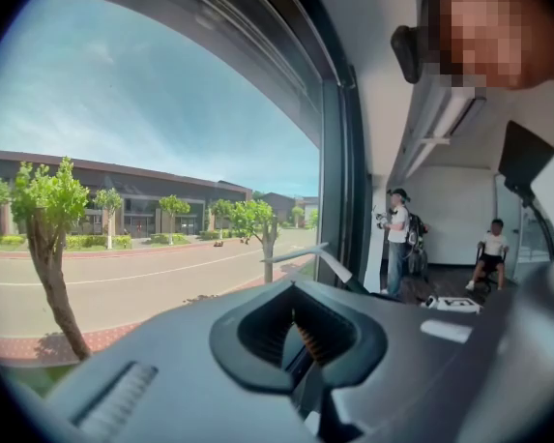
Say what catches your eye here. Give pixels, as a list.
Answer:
- squeegee (334, 262)

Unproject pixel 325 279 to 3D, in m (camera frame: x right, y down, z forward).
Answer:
(0.146, 0.178, 0.422)

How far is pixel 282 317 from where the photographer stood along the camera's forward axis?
0.091 meters

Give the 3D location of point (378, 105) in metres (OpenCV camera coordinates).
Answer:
(0.462, -0.537, 0.474)

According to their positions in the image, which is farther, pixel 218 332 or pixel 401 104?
pixel 401 104

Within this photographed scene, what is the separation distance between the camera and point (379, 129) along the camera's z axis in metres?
0.648

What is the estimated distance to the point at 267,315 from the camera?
7.8 cm

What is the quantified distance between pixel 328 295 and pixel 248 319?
49mm

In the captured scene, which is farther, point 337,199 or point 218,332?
point 337,199

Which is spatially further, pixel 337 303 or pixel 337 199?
pixel 337 199

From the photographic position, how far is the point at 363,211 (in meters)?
0.400

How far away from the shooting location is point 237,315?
0.066 metres

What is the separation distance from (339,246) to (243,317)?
1.281 feet

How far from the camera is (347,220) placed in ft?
1.310

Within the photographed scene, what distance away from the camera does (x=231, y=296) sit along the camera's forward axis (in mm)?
85

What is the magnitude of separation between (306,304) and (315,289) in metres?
0.011

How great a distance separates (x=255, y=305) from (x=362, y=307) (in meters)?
0.058

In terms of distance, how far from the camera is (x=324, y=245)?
16.10 inches
